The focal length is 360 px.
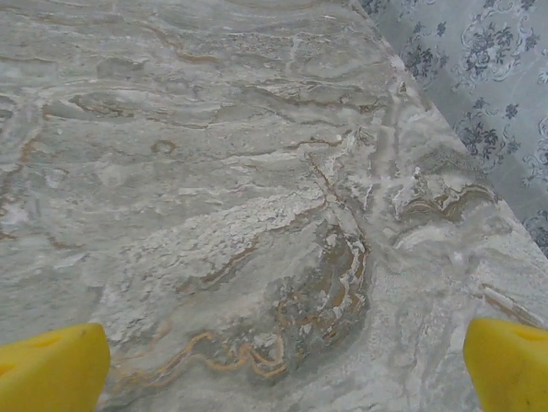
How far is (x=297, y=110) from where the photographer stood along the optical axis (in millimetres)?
273

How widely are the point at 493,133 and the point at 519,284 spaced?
0.16 m

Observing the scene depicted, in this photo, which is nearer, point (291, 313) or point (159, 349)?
point (159, 349)

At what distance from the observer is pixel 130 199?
207 mm

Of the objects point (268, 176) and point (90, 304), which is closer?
point (90, 304)

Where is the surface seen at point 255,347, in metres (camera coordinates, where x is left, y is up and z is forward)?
(0.009, -0.071, 0.180)

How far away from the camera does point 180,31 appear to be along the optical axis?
29.2 cm

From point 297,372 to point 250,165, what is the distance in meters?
0.13

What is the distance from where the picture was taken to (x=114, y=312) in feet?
0.57

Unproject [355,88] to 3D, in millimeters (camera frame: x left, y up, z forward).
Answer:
(-70, 100, 302)

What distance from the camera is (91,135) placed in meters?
0.22

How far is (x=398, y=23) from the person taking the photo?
0.41m

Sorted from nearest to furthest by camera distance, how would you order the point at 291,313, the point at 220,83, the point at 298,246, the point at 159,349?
the point at 159,349, the point at 291,313, the point at 298,246, the point at 220,83

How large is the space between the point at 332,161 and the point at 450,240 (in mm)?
97

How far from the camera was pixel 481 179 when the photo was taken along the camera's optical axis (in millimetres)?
276

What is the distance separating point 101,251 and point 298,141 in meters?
0.14

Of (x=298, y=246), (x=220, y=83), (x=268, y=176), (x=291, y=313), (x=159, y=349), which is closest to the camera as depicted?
(x=159, y=349)

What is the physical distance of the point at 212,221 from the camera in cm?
21.1

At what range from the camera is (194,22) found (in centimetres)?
30.2

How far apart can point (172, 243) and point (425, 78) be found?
33.8 centimetres

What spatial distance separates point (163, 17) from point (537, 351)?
0.33 m

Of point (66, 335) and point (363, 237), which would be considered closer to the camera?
point (66, 335)

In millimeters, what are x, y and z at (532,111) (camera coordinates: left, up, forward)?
(-220, 81, 296)
